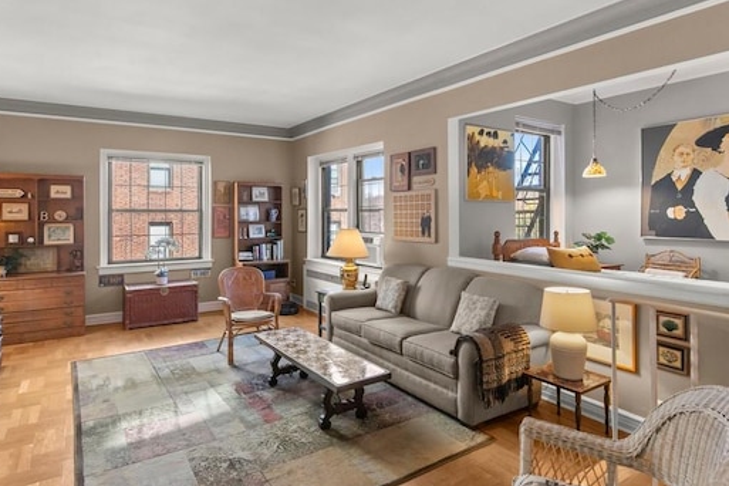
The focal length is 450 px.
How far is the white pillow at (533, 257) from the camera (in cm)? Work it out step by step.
Edge pixels: (511, 257), (549, 257)
Real span ≈ 33.6 cm
Span in the image = 549 - 511 = 38 px
Depth = focal length · real span / span in the image = 450 · 33.6 / 38 = 397.9 cm
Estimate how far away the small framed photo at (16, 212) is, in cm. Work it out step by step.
Edge pixels: (0, 211), (29, 211)
Real span ≈ 33.3 cm
Span in the image = 29 - 0 = 29 px
Depth = focal length · real span / span in the image = 450 · 33.3 / 29 = 516.7 cm
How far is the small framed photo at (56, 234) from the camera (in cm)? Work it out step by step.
Edge pixels: (43, 234), (74, 234)
Real span ≈ 38.2 cm
Span in the image = 74 - 43 = 31 px
Depth = focal length · real span / span in the image = 450 · 38.2 / 31 = 554.5 cm
